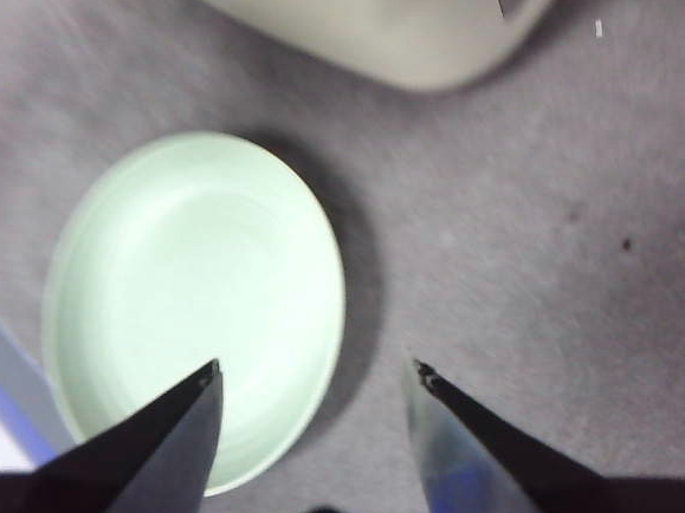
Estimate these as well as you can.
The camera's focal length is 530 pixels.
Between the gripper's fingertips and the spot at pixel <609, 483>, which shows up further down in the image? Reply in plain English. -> The spot at pixel <609, 483> is further down in the image.
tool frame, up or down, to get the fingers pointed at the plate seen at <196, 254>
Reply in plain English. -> In the gripper's own frame, pointing straight at the plate seen at <196, 254> requires the gripper to move down.
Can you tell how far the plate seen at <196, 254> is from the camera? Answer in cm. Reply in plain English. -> The camera is 32.5 cm from the plate seen at <196, 254>.
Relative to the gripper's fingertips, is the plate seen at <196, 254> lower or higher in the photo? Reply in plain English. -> In the photo, the plate seen at <196, 254> appears higher than the gripper's fingertips.
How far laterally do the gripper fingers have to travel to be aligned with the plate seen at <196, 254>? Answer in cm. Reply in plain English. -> Probably 7.3 cm to the left.
